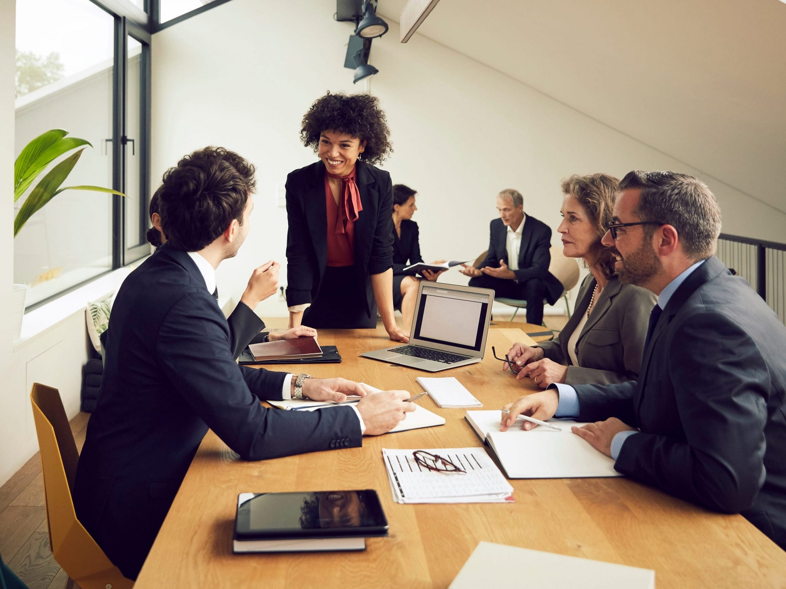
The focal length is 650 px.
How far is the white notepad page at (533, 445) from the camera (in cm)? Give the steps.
Opposite edges: (466, 413), (620, 474)
Actual span ≈ 35.5 cm
Span in the image = √((620 - 466)² + (474 - 413)²) = 166 px
Depth = focal length · actual span / span in the image = 650 · 35.5 / 166 = 139.0 cm
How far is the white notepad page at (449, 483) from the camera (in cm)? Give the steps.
Opposite edges: (388, 478), (504, 476)
Actual span ≈ 22.7 cm
Span in the image = √((504 - 388)² + (478 - 476)²) = 116 px
Depth = focal length · actual span / span in the image = 650 · 22.7 / 116 = 127.2 cm
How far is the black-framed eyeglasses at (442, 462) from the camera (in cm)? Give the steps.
Opposite edges: (413, 455), (465, 472)
Actual span ≈ 11.6 cm
Span in the image = √((465 - 413)² + (472 - 455)²) = 55 px
Depth = focal length · actual span / span in the image = 650 · 11.6 / 55 = 137.1 cm
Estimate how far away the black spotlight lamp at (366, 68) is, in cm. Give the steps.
Opposite edges: (360, 49), (360, 80)
Actual span ≈ 29.2 cm
Span in the image = 80 - 49 = 31 px
Depth = focal length · actual span / span in the image = 650 · 29.2 / 31 = 612.3 cm
